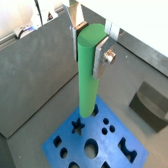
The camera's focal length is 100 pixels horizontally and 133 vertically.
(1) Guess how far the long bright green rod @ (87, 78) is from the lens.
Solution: 15.1 centimetres
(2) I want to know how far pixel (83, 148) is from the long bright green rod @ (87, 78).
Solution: 21.9 centimetres
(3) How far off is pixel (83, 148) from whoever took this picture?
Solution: 31.0 centimetres
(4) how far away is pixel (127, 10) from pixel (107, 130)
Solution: 30.9 centimetres
